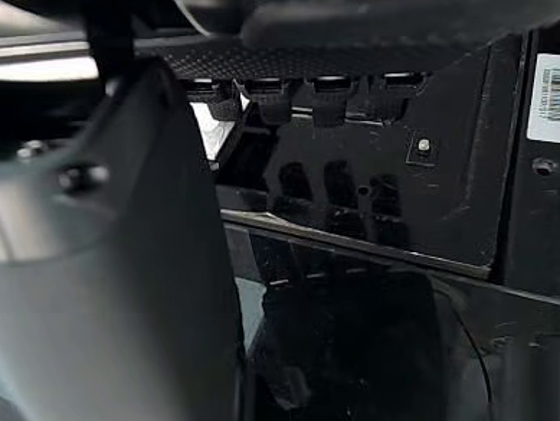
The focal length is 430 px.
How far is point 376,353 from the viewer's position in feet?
0.450

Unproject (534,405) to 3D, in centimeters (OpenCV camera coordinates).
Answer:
(6.8, 5.3, 11.5)

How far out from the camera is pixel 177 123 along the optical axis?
5.7 centimetres

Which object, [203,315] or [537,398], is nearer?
[203,315]

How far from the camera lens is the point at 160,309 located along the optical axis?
0.056m

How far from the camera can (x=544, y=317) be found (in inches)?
4.91

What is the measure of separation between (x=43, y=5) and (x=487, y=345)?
12.9cm

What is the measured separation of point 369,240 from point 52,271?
0.396 ft

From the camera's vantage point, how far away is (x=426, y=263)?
14.2cm

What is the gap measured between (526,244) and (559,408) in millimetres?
49

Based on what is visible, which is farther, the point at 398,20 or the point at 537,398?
the point at 537,398

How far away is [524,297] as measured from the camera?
0.422 feet

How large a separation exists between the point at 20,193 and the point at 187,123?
0.023 m

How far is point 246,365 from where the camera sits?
83 mm

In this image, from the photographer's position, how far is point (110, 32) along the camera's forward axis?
0.051 metres

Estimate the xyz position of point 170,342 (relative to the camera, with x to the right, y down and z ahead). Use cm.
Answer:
(-1.4, 1.7, 5.8)

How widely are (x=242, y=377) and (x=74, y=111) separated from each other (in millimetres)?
52

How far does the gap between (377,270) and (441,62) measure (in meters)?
0.094

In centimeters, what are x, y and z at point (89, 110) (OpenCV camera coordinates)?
(-2.2, -1.2, 5.1)

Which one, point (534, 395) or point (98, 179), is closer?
point (98, 179)

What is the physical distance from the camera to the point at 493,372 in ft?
0.390
